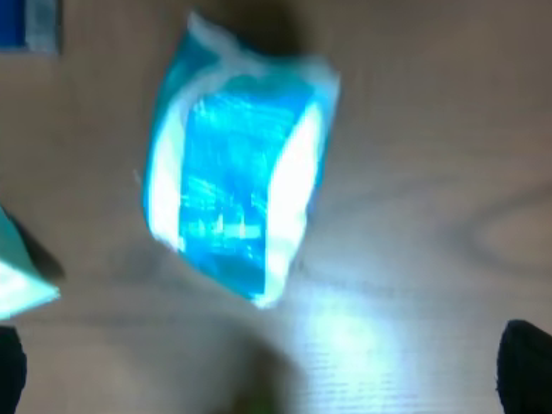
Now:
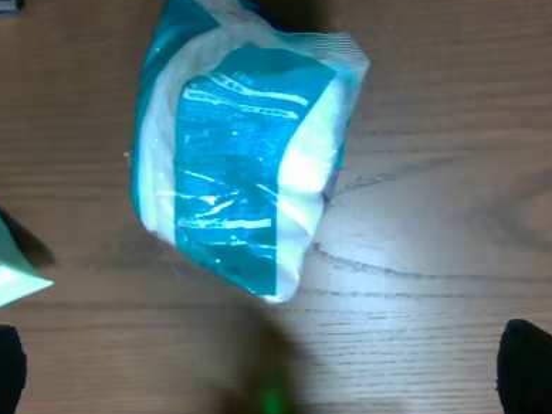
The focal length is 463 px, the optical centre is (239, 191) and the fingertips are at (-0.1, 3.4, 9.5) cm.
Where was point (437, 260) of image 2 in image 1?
[407, 278]
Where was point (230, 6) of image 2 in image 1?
[230, 45]
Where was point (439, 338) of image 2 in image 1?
[412, 351]
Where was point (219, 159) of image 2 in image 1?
[219, 171]
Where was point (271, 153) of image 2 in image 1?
[262, 167]
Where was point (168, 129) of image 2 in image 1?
[179, 144]
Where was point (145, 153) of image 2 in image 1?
[157, 167]
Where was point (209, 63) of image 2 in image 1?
[213, 89]
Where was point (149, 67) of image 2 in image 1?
[163, 95]
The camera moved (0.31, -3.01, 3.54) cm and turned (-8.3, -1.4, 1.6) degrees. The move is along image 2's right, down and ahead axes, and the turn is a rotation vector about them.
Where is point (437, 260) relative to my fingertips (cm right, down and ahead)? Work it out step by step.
In image 1: (407, 278)
Lens distortion: small
With the camera's turn undone = (407, 278) rotated by (8.3, 1.4, -1.6) degrees = (419, 206)
Disparity in y = 206 - 260 = -54 px
Pixels from centre = 206 - 191 = 15 px
Depth = (focal length × move down - pixels from centre × move ahead) / disparity = (463 × (-3.01) - 15 × 3.54) / (-54) = (-1393.63 - 53.1) / (-54) = -1446.73 / (-54) = 26.8 cm
Right of the camera = (x - centre x) × depth / focal length = (437 - 239) × 26.8 / 463 = 11.5 cm
Down from the camera = (y - centre y) × depth / focal length = (260 - 191) × 26.8 / 463 = 4.0 cm
Offset = (right, down, depth) - fingertips = (11.5, 4.0, 26.8) - (-0.1, 3.4, 9.5) = (11.6, 0.6, 17.3) cm
If I closed now, would that point be between the fingertips? no
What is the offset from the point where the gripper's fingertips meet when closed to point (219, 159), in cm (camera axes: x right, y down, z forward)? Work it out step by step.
In image 1: (219, 171)
Lens distortion: small
With the camera's turn undone = (219, 171) rotated by (8.3, 1.4, -1.6) degrees = (229, 103)
Disparity in y = 103 - 159 = -56 px
Pixels from centre = 103 - 191 = -88 px
Depth = (focal length × move down - pixels from centre × move ahead) / disparity = (463 × (-3.01) - (-88) × 3.54) / (-56) = (-1393.63 - (-311.52)) / (-56) = -1082.11 / (-56) = 19.3 cm
Right of the camera = (x - centre x) × depth / focal length = (219 - 239) × 19.3 / 463 = -0.8 cm
Down from the camera = (y - centre y) × depth / focal length = (159 - 191) × 19.3 / 463 = -1.3 cm
Offset = (right, down, depth) - fingertips = (-0.8, -1.3, 19.3) - (-0.1, 3.4, 9.5) = (-0.7, -4.7, 9.8) cm
If I closed now, would that point be between the fingertips? no
